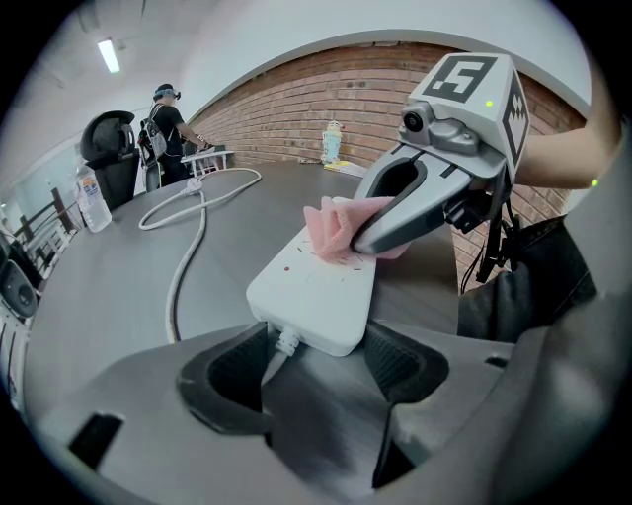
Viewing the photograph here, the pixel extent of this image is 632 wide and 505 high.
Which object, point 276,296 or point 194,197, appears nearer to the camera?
point 276,296

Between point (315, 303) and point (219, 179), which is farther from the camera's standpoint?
point (219, 179)

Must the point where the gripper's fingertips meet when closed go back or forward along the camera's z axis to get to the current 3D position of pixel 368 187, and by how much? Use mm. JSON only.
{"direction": "forward", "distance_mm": 23}

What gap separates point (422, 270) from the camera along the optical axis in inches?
6.70

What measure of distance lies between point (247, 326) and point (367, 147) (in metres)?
0.887

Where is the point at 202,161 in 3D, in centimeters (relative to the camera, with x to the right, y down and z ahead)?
(-131.7, -103.8, 132.4)

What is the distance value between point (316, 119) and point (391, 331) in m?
1.091

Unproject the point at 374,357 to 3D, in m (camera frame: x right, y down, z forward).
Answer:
(0.033, 0.060, 0.071)

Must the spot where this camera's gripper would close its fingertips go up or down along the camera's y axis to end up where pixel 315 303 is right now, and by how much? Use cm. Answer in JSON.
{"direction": "up", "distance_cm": 1.9}

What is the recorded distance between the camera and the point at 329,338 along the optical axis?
0.079 m

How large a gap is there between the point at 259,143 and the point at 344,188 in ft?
4.142

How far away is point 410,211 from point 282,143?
4.091ft

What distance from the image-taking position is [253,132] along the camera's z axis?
1.129m

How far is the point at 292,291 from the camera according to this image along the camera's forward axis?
0.099 meters

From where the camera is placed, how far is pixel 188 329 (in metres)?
0.090

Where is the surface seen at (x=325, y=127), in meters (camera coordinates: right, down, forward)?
(0.051, -0.738, 0.744)

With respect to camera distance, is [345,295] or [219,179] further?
[219,179]

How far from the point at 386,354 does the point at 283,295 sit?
0.070 m

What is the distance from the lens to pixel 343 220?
101mm

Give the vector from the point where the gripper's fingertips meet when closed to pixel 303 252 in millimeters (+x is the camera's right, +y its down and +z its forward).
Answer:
(-20, -52, 22)

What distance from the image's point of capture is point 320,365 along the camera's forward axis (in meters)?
0.088

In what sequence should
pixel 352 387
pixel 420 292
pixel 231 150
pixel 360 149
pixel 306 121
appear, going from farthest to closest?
pixel 231 150 → pixel 306 121 → pixel 360 149 → pixel 420 292 → pixel 352 387

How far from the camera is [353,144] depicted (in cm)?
70.6

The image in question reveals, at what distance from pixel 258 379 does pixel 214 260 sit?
135 millimetres

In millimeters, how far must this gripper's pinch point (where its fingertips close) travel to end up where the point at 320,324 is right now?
29

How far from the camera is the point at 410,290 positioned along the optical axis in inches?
5.71

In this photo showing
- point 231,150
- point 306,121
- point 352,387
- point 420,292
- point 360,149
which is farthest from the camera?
point 231,150
